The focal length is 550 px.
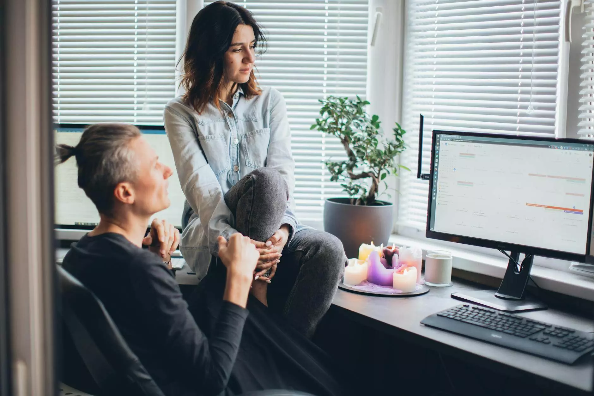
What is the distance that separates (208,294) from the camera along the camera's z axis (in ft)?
5.61

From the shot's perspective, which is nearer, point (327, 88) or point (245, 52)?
point (245, 52)

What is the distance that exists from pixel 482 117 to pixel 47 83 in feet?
5.88

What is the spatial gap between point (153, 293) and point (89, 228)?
129cm

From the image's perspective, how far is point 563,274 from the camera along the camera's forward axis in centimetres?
188

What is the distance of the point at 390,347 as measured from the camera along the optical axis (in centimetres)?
221

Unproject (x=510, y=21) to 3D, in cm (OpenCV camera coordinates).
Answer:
(81, -67, 210)

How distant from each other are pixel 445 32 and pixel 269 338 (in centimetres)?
150

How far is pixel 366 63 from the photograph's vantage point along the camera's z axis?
2.52m

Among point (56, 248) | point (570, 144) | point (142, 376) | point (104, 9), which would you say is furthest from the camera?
point (104, 9)

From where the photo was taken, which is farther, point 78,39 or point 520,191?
point 78,39

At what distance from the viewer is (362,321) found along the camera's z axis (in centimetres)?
165

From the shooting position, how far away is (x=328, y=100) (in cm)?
228

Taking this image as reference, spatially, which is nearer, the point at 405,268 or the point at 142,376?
the point at 142,376

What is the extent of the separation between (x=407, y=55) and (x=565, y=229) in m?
1.16

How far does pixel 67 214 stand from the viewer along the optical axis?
229cm

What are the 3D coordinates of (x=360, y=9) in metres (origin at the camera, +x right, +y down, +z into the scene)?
(0.28, -0.85, 2.48)

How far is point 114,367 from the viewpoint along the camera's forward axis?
1.12 meters

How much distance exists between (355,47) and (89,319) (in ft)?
6.00

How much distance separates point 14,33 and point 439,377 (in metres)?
1.88

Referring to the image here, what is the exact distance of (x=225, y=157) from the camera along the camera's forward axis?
2.02 m

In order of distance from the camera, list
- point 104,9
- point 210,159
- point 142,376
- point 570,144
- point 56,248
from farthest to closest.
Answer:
point 104,9 > point 210,159 > point 570,144 > point 142,376 > point 56,248

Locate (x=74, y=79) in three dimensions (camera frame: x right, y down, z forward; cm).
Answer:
(-102, -54, 253)
